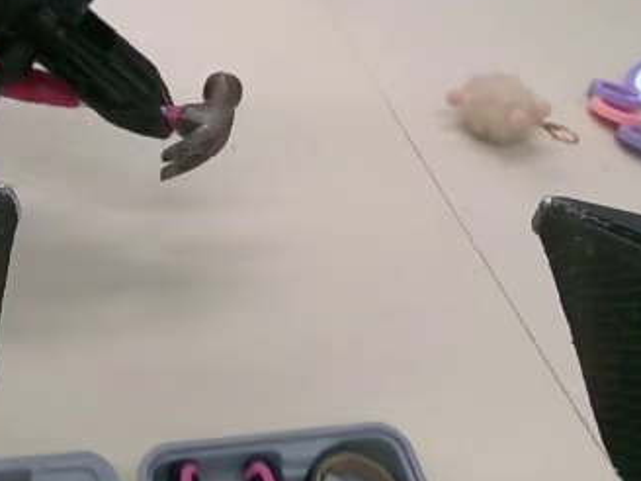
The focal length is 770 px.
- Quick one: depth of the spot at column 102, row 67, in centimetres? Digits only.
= 32.5
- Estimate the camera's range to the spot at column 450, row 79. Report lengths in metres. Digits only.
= 0.636
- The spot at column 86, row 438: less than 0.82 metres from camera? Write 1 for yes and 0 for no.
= 1
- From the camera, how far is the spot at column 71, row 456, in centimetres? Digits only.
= 30.2
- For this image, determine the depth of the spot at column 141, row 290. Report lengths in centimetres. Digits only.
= 40.0
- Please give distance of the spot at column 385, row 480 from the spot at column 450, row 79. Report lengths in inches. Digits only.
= 15.3
